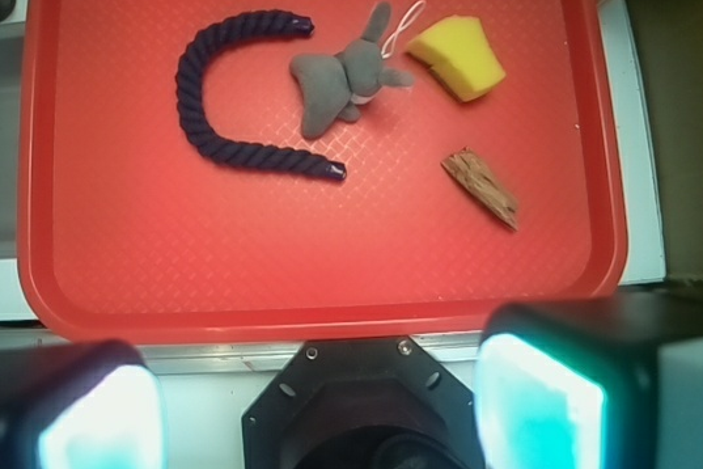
As the crow flies, the red tray near (187, 274) to the grey plush mouse near (338, 83) is 15.7 cm.
The 3D distance between the wood chip near (482, 186) and the yellow sponge near (458, 56) comes to 8.4 cm.
At full length, the wood chip measures close to 5.8 cm.
